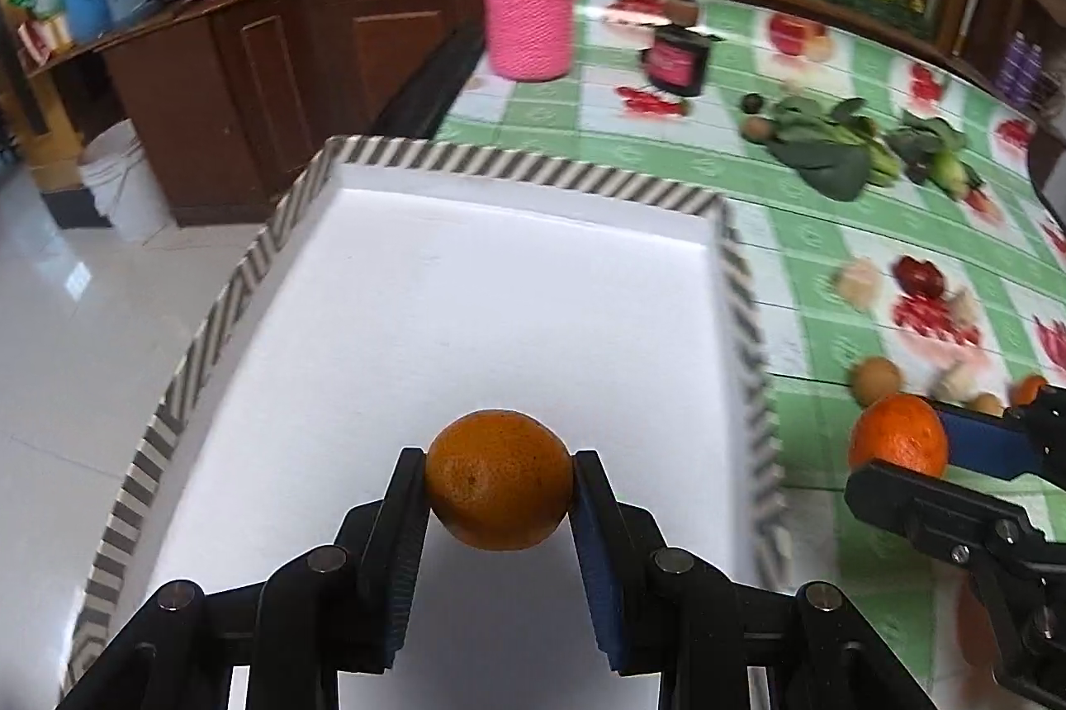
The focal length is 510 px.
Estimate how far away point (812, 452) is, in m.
0.20
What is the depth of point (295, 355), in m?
0.21
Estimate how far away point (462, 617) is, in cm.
15.6
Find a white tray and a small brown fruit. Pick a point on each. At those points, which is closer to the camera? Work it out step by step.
White tray: at (422, 295), depth ~ 23.9 cm
Small brown fruit: at (495, 470), depth ~ 10.0 cm
Compare the depths: 10.0 < 23.9
Closer: small brown fruit
